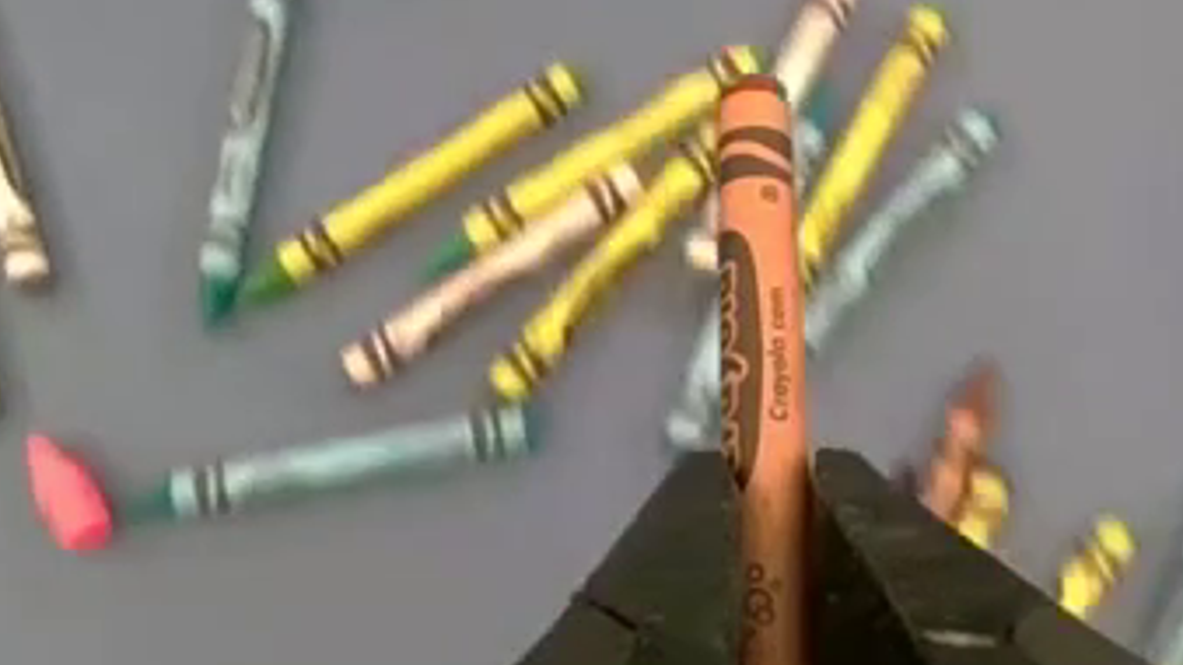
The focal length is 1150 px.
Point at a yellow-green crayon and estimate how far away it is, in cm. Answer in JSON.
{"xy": [309, 253], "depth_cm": 25.3}
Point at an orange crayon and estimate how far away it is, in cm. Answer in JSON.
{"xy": [761, 299], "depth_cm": 11.5}
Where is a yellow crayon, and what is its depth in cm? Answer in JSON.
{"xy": [901, 71], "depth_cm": 26.4}
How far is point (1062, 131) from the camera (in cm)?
26.8
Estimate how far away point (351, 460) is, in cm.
24.6
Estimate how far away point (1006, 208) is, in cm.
26.4
